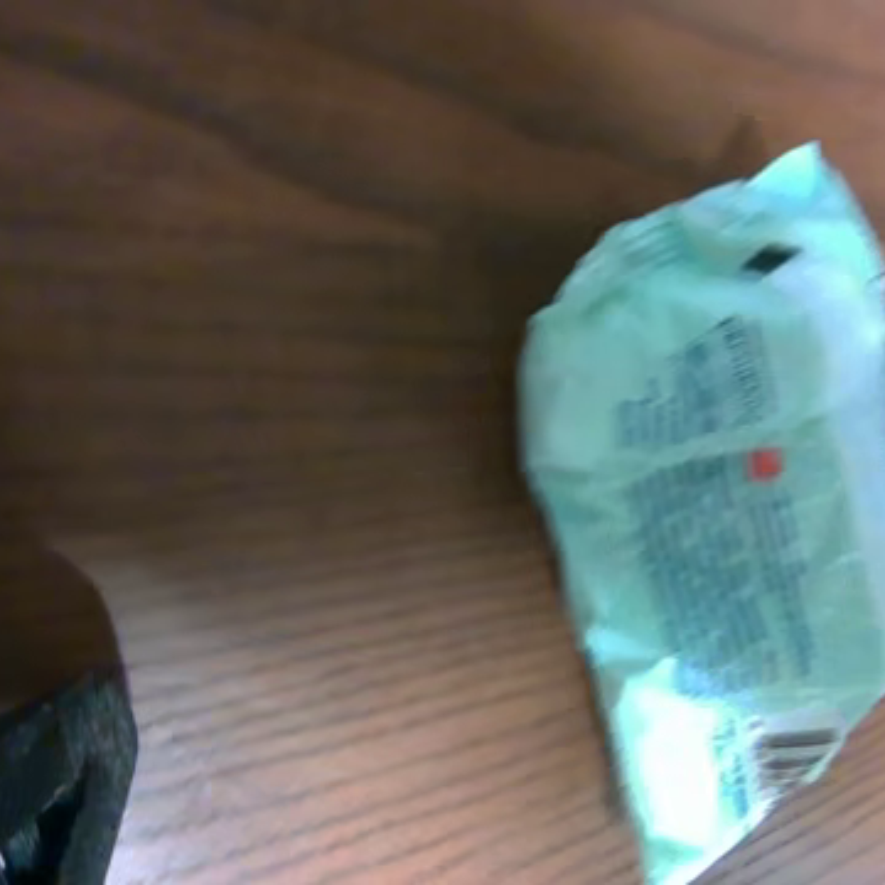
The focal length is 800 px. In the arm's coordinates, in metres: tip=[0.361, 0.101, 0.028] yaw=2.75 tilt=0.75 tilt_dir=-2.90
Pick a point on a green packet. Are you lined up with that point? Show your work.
Green packet: at (736, 414)
Going straight down, the gripper lands at: (376, 658)
Gap right in the image ≈ 0.037 m
Gap up in the image ≈ 0.039 m
Image right, in the arm's axes = (cos(yaw), sin(yaw)) = (cos(2.75), sin(2.75)) = (-0.924, 0.382)
Image up, in the arm's axes = (-sin(yaw), cos(yaw)) = (-0.382, -0.924)
Move = gap right × image right + gap up × image up = 0.037 × (-0.924, 0.382) + 0.039 × (-0.382, -0.924) = (-0.049, -0.022) m
New position = tip + move = (0.361, 0.101) + (-0.049, -0.022) = (0.312, 0.079) m
Length of the move = √((-0.049)² + (-0.022)²) = 0.054 m
Lined up (within 0.02 m)? 0.054 ≥ 0.02, so no
